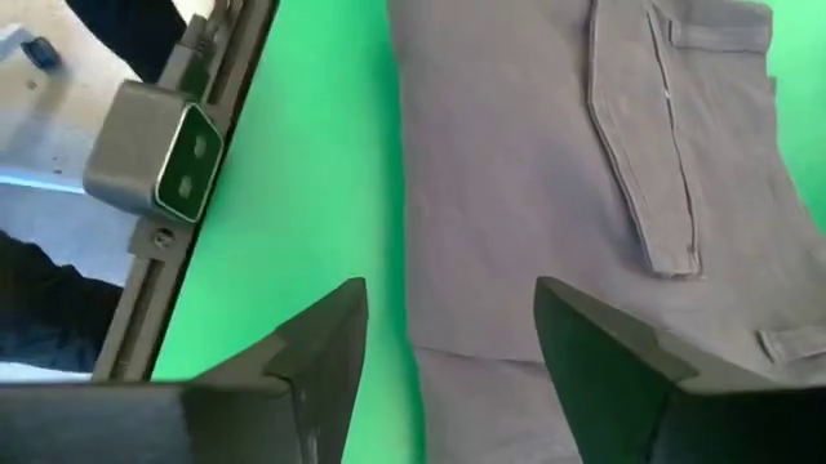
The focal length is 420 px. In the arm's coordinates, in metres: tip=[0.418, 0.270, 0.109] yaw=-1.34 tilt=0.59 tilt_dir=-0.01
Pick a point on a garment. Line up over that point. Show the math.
Garment: at (595, 169)
Going straight down, the gripper lands at: (407, 310)
Gap right in the picture ~ 0.080 m
Gap up in the picture ~ 0.061 m
Picture right, in the arm's axes = (cos(yaw), sin(yaw)) = (cos(-1.34), sin(-1.34)) = (0.229, -0.973)
Picture up, in the arm's axes = (-sin(yaw), cos(yaw)) = (0.973, 0.229)
Move = gap right * picture right + gap up * picture up = 0.080 * (0.229, -0.973) + 0.061 * (0.973, 0.229) = (0.078, -0.064) m
Goal = tip + move = (0.418, 0.270) + (0.078, -0.064) = (0.496, 0.206) m
Length of the move = sqrt(0.078**2 + (-0.064)**2) = 0.101 m
Lined up to begin with (within 0.02 m)? 0.101 >= 0.02, so no
